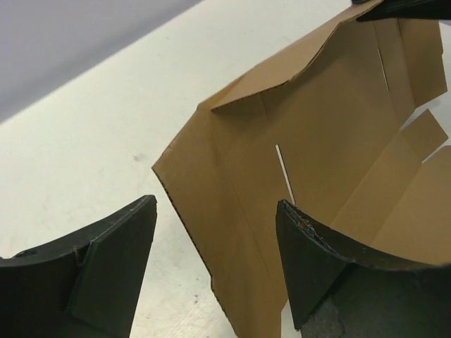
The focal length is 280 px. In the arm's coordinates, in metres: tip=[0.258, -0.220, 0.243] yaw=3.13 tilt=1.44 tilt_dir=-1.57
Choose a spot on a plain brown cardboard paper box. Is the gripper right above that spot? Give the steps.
Plain brown cardboard paper box: at (332, 98)
Going straight down, the gripper lands at: (219, 221)
Offset right in the image ≈ 0.107 m
Offset up in the image ≈ 0.149 m
Image right, in the arm's axes = (cos(yaw), sin(yaw)) = (cos(3.13), sin(3.13)) = (-1.000, 0.012)
Image up, in the arm's axes = (-sin(yaw), cos(yaw)) = (-0.012, -1.000)
Move = offset right × image right + offset up × image up = 0.107 × (-1.000, 0.012) + 0.149 × (-0.012, -1.000) = (-0.109, -0.148) m
Goal = tip + move = (0.258, -0.220) + (-0.109, -0.148) = (0.149, -0.368) m
Length of the move = √((-0.109)² + (-0.148)²) = 0.184 m
Lined up (within 0.02 m)? 0.184 ≥ 0.02, so no
